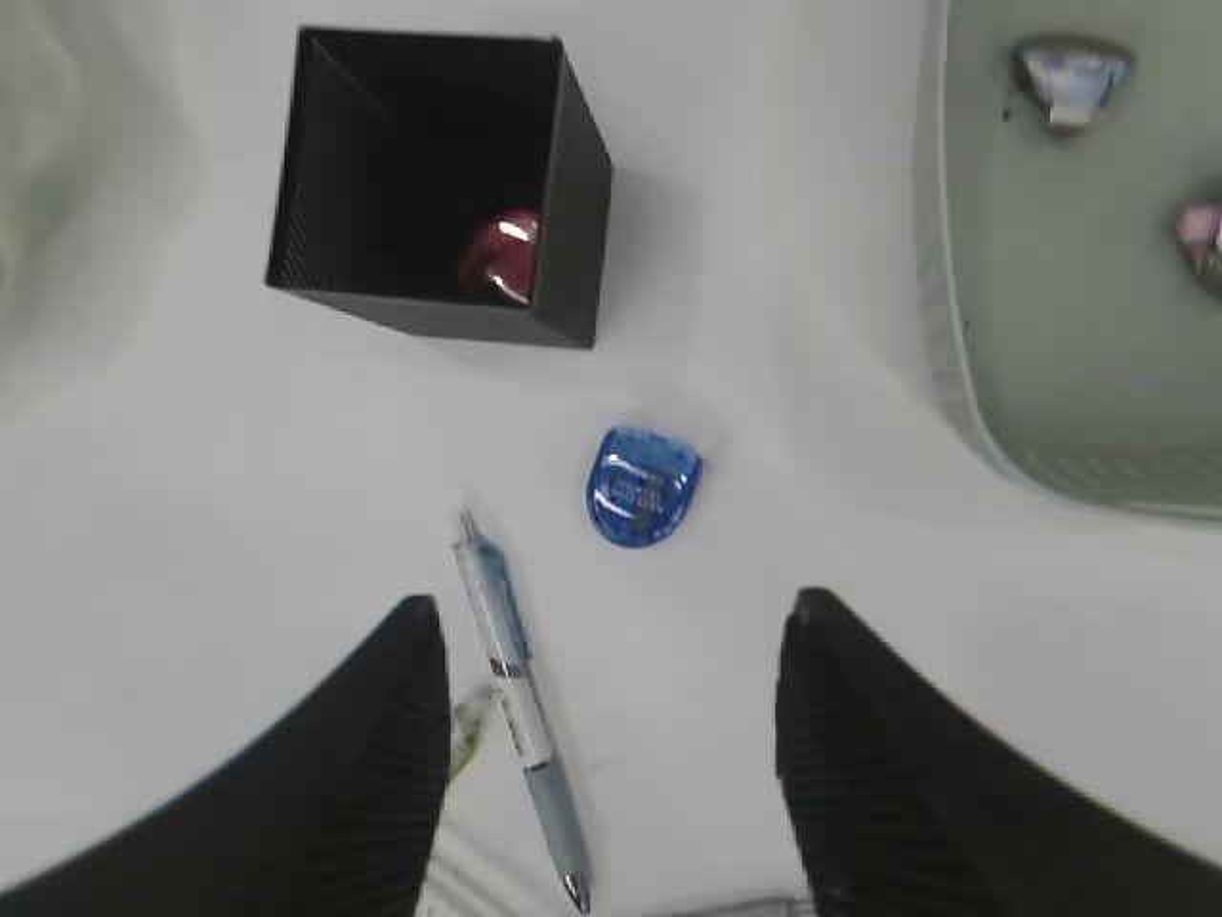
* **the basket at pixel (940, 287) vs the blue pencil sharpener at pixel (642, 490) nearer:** The basket.
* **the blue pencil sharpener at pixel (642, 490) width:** 3.7 cm.
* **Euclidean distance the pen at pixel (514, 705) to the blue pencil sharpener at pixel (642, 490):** 9.0 cm.
